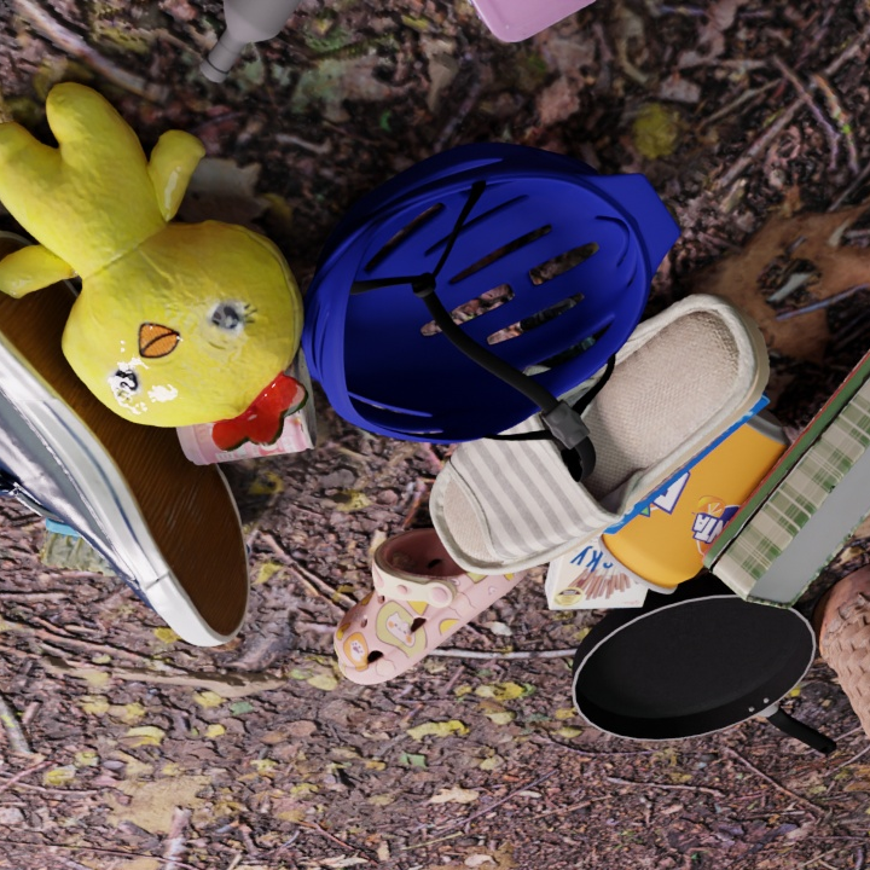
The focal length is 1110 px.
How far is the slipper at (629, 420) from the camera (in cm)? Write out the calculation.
Edge pixels: (443, 548), (761, 337)
True size parallel to the image plane ≈ 24.6 cm
Size in the image = √((761 - 443)² + (548 - 337)²) = 382 px
Distance from the camera = focal length · true size / size in the image = 1110 · 24.6 / 382 = 71.5 cm
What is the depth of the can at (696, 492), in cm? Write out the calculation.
Edge pixels: (625, 568), (788, 438)
True size parallel to the image plane ≈ 14.7 cm
Size in the image = √((788 - 625)² + (568 - 438)²) = 208 px
Distance from the camera = focal length · true size / size in the image = 1110 · 14.7 / 208 = 78.4 cm
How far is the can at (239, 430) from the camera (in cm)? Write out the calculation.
Edge pixels: (186, 458), (310, 380)
True size parallel to the image plane ≈ 9.1 cm
Size in the image = √((310 - 186)² + (458 - 380)²) = 146 px
Distance from the camera = focal length · true size / size in the image = 1110 · 9.1 / 146 = 69.2 cm
